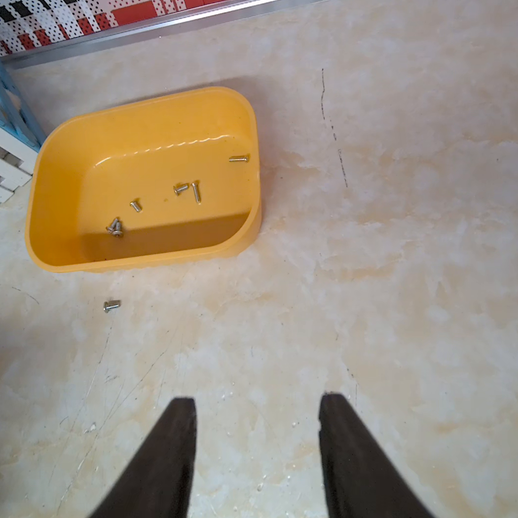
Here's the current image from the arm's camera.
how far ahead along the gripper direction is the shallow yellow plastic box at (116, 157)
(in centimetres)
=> ~34.8 centimetres.
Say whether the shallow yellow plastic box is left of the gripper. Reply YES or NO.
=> YES.
